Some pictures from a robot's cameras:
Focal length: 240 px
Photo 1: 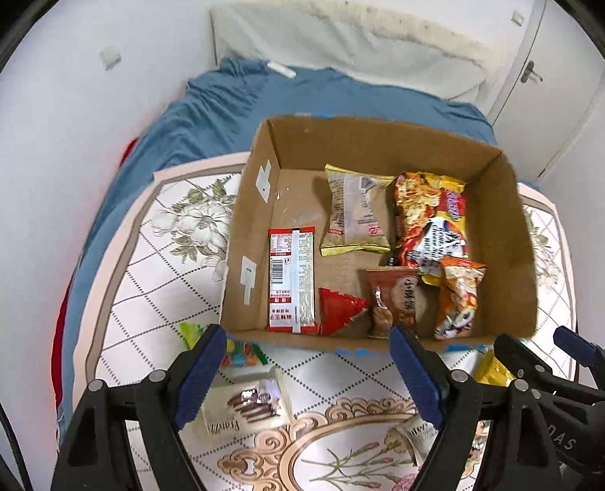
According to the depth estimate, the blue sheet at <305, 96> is 90.9 cm from the camera.
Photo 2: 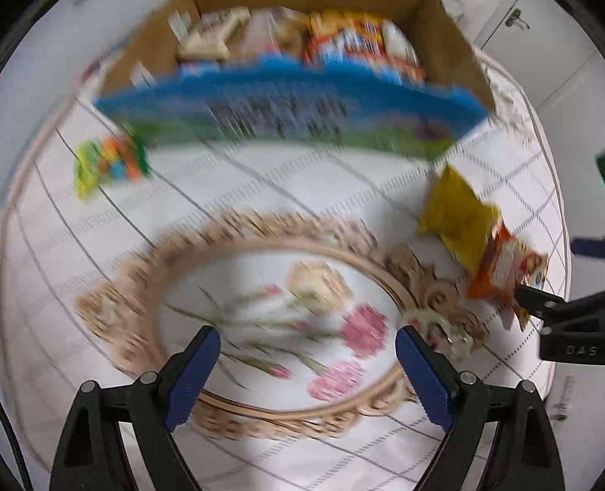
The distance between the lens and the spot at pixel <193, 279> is 18.4 cm.
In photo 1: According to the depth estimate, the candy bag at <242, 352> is 24.9 cm from the camera.
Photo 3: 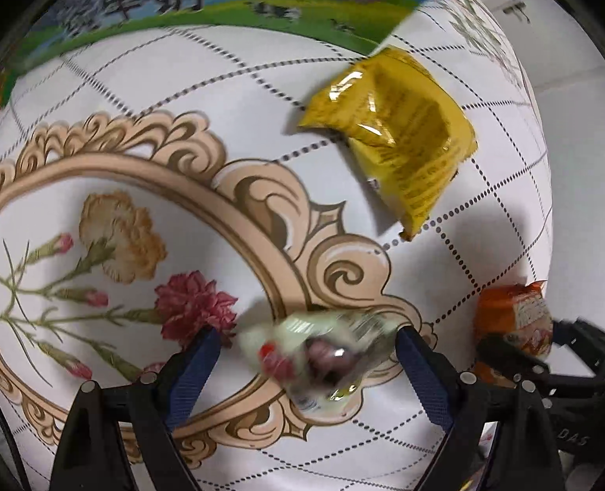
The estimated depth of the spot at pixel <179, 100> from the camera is 9.0 cm.
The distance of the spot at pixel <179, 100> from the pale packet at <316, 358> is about 13.6 cm.
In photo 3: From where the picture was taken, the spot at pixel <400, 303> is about 11.8 cm away.
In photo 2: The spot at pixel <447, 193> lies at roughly 19.3 cm from the camera.
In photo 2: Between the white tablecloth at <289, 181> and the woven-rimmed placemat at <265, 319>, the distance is 12.0 cm.
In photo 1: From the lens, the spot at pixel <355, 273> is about 29.3 cm away.
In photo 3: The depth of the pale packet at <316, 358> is 9.2 cm.
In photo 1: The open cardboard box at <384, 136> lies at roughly 26.3 cm from the camera.
